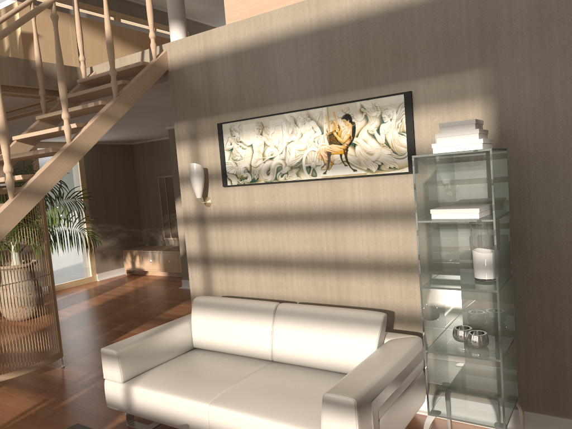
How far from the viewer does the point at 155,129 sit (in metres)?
7.45

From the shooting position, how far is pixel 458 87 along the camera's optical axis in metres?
2.81

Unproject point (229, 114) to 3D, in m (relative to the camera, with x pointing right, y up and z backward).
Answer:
(-0.42, 0.76, -3.74)

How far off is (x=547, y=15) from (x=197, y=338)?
2881 mm

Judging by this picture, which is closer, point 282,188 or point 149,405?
point 149,405

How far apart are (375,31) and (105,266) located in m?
7.14

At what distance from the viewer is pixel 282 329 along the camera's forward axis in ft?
10.1

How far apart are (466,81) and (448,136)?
2.12 ft

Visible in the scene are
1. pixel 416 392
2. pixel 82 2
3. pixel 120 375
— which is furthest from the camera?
pixel 82 2

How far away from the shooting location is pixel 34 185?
3.08 meters

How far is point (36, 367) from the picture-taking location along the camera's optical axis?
13.7ft

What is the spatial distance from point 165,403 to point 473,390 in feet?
5.58

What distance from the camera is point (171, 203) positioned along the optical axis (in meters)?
8.91

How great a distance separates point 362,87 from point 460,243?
1.17 m

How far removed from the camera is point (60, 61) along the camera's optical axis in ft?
10.7

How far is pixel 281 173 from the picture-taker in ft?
11.6

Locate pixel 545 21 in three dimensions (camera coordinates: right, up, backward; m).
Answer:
(1.33, 0.99, -2.54)

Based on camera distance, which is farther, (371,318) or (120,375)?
(120,375)

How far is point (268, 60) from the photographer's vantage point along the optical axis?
350 centimetres

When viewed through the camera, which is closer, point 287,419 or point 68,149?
point 287,419

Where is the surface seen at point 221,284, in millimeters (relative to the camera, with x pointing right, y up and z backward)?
(-518, -563, -3978)

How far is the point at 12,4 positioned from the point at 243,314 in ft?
14.1

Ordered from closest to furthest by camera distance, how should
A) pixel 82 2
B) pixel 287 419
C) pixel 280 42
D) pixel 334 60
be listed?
pixel 287 419
pixel 334 60
pixel 280 42
pixel 82 2
